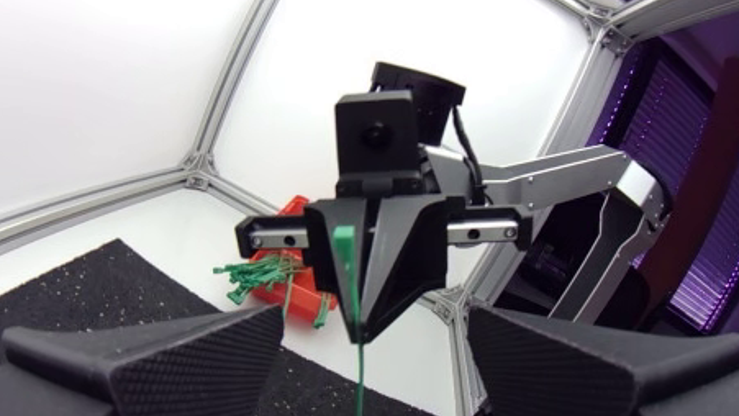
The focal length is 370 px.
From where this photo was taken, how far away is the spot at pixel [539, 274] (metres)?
1.634 metres.
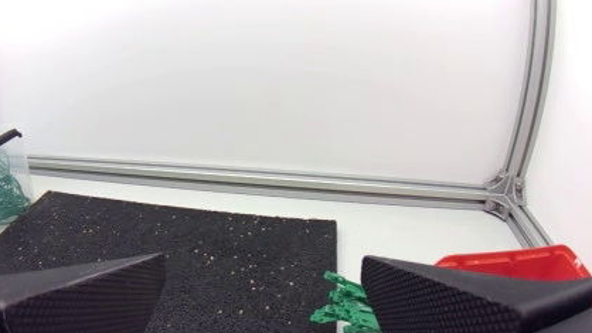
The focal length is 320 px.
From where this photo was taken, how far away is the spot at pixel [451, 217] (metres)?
0.549 metres.
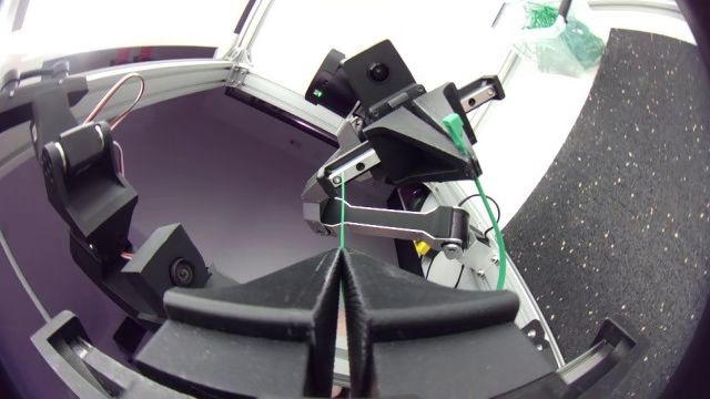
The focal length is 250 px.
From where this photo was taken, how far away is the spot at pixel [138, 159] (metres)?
1.347 metres.
